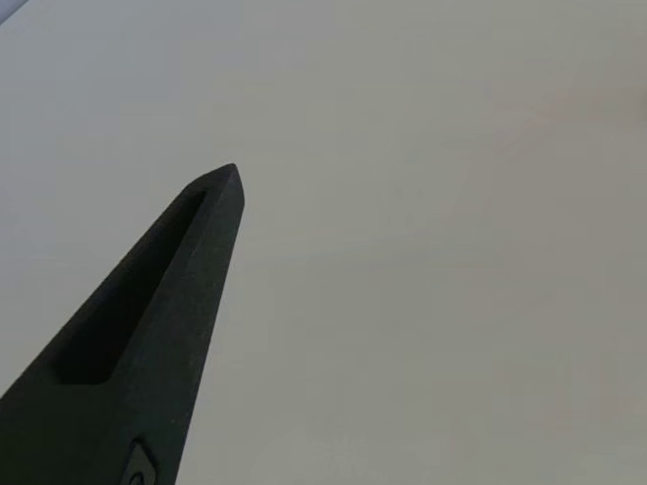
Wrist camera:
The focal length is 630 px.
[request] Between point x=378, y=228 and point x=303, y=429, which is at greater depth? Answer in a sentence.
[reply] Point x=378, y=228 is further.
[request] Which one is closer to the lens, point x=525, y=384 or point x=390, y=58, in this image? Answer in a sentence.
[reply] The closer one is point x=525, y=384.
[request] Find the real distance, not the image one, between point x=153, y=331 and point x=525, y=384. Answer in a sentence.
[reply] I get 15.3 centimeters.
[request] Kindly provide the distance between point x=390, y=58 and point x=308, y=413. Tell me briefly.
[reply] Straight line: 24.1 centimeters.
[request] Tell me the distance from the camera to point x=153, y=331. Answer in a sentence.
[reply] Point x=153, y=331 sits about 8.4 centimeters away.
